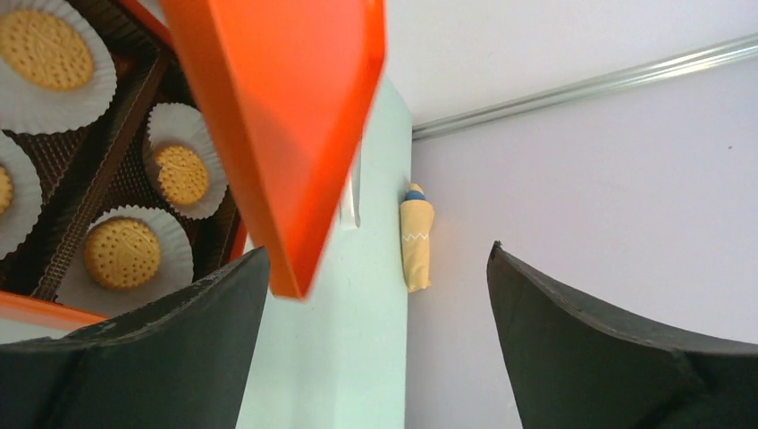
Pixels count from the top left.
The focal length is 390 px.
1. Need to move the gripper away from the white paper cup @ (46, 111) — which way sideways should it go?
Right.
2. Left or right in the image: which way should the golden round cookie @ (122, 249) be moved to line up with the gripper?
Right.
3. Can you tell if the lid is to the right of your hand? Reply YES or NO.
NO.
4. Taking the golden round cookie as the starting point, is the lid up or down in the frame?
Up.
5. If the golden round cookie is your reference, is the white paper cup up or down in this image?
Up.
